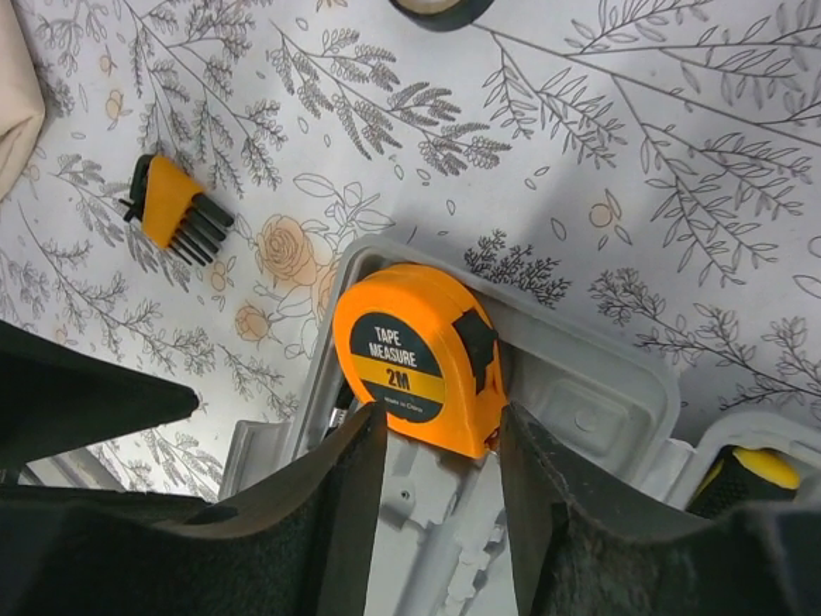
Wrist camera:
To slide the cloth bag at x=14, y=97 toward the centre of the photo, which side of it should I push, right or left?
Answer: Left
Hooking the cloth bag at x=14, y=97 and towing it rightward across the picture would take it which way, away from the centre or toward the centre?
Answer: Toward the centre
